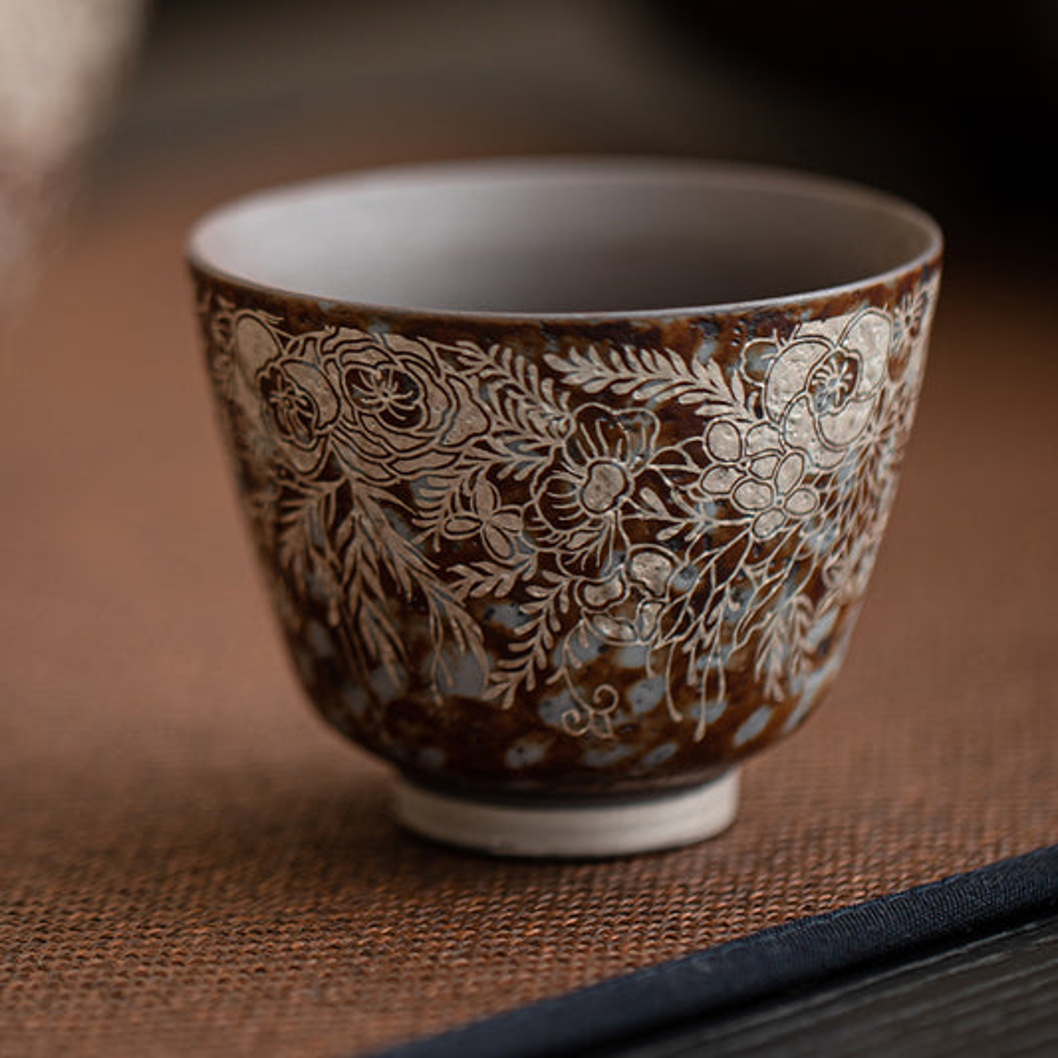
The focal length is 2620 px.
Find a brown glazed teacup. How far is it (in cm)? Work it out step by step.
Position in the image: (566, 469)
Opposite edges: (441, 838), (673, 165)
Span in pixels = sqrt((673 - 441)**2 + (838 - 165)**2) = 712 px
True span ~ 6.4 cm
Depth = focal length * true span / span in pixels = 2620 * 6.4 / 712 = 23.6 cm
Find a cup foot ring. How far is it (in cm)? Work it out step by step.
Position in the image: (568, 820)
Opposite edges: (401, 820), (731, 820)
Span in pixels = 731 - 401 = 330 px
True span ~ 3.1 cm
Depth = focal length * true span / span in pixels = 2620 * 3.1 / 330 = 24.6 cm
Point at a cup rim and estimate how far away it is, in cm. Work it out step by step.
Position in the image: (614, 173)
Opposite edges: (191, 233), (935, 221)
Span in pixels = sqrt((935 - 191)**2 + (233 - 221)**2) = 744 px
True span ~ 7.7 cm
Depth = focal length * true span / span in pixels = 2620 * 7.7 / 744 = 27.1 cm
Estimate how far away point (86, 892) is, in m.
0.25
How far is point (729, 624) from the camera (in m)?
0.23
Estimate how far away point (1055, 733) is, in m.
0.28
